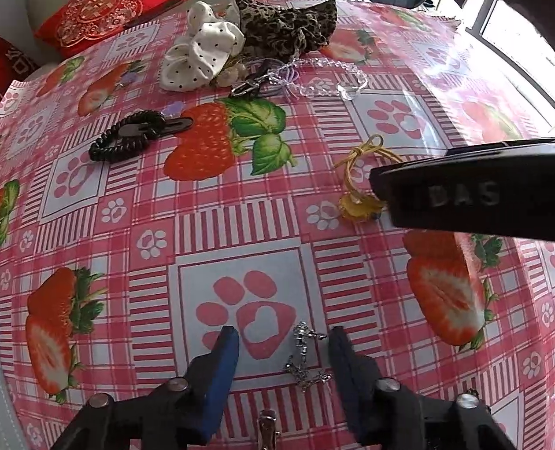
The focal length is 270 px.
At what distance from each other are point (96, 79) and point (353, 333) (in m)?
0.36

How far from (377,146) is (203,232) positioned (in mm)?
120

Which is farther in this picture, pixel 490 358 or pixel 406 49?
pixel 406 49

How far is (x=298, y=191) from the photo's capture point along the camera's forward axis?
0.506 ft

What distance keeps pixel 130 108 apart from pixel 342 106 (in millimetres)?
175

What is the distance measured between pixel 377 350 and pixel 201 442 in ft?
0.31

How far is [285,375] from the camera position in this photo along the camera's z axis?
4.43 inches

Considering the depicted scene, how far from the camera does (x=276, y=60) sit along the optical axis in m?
0.20

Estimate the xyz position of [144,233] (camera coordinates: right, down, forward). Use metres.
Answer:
(-0.078, 0.003, 0.145)

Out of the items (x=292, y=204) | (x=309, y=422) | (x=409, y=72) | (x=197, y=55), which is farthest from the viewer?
(x=409, y=72)

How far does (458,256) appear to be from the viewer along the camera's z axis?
13.5 centimetres

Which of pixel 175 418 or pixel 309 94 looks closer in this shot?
pixel 175 418

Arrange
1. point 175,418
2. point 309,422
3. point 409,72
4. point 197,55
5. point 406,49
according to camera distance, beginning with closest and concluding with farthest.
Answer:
point 175,418 < point 309,422 < point 197,55 < point 409,72 < point 406,49

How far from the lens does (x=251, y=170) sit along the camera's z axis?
16.1cm

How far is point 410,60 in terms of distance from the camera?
0.736 feet

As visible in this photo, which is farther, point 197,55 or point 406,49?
point 406,49

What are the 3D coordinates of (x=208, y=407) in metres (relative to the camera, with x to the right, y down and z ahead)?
(-0.021, 0.053, 0.065)

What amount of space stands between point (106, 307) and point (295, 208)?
0.12 m

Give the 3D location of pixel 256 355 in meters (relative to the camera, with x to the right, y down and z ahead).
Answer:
(-0.010, 0.061, 0.117)

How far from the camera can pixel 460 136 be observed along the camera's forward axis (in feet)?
0.58

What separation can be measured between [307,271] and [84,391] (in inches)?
5.83

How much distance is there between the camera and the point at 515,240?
0.452ft

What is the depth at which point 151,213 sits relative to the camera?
15.1cm
